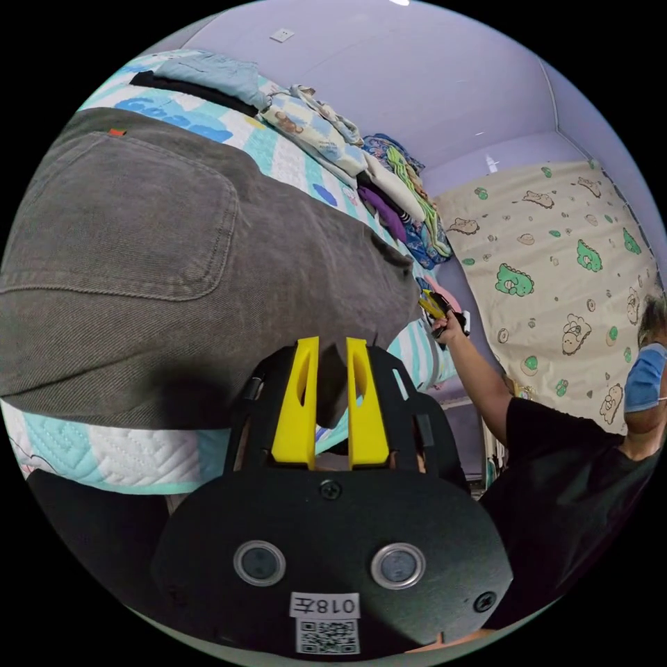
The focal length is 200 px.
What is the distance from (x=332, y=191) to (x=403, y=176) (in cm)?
104.4

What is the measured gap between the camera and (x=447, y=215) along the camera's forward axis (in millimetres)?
1350

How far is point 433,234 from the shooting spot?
112.1cm

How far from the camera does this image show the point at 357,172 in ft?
1.932

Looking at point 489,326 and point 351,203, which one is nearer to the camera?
point 351,203

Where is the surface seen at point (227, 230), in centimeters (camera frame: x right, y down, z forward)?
(-9.8, -9.8, 14.5)

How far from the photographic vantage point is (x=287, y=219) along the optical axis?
9.69 inches

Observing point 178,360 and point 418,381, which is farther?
point 418,381

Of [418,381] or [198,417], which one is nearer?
[198,417]

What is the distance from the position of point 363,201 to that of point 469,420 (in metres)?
1.500

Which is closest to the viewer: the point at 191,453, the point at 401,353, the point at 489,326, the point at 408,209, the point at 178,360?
the point at 178,360

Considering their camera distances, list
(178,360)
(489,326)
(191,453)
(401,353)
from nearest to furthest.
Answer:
(178,360) → (191,453) → (401,353) → (489,326)

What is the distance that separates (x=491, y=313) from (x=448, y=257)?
0.596 m

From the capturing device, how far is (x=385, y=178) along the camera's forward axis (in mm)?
678

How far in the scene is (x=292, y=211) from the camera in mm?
263

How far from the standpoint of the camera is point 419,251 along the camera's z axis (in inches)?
48.70

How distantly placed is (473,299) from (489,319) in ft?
0.653

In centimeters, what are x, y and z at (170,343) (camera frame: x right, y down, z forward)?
(-10.1, 0.3, 9.3)

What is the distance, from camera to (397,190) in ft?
2.376

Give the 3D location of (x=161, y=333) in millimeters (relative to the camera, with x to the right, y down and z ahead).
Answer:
(-103, -3, 88)

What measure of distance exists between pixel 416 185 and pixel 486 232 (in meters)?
0.659

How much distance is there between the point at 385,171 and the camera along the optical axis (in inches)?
27.47

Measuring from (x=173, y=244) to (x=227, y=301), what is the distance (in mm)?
61
